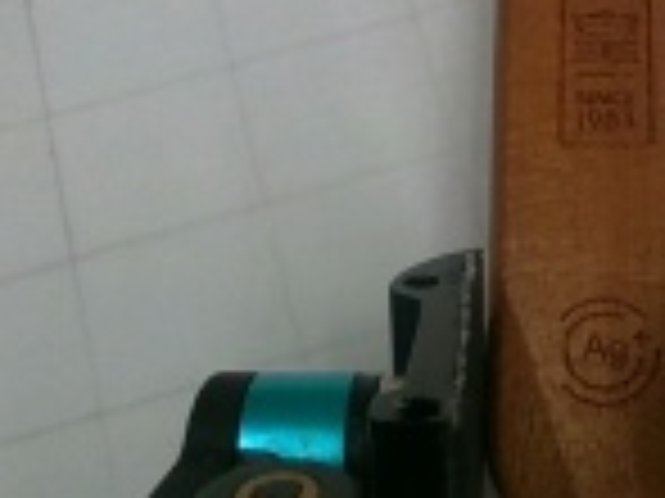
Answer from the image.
Q: Compute the norm of the vector from the spot at (11, 38) to the spoon at (599, 210). Measure in mm. Leave out the unit.
A: 82
Q: What's the depth of the spoon at (599, 210) in this frame? Measure in mm. Leave out the unit.
A: 94
Q: How far away does the spot at (11, 38) sit from the point where this was shot? Measure in mm. Leave out the unit.
A: 137
Q: ok so the spot at (504, 237) and the spot at (147, 305), which one is further away from the camera in this shot
A: spot at (147, 305)
Q: How far apart are the spot at (79, 65) and the spot at (486, 92) in real space, point to point? Measure in mm. Leave out the unit.
A: 52
Q: What's the camera's distance to the spot at (79, 65)? Measure in mm. Leave out the unit.
A: 133
Q: Distance between the spot at (504, 237) and the spot at (70, 56) please
Measure in mm. Leave out the unit.
A: 66
Q: How far is the spot at (486, 92) from where the picture was taken? Measure in mm. Leave out the unit.
A: 121
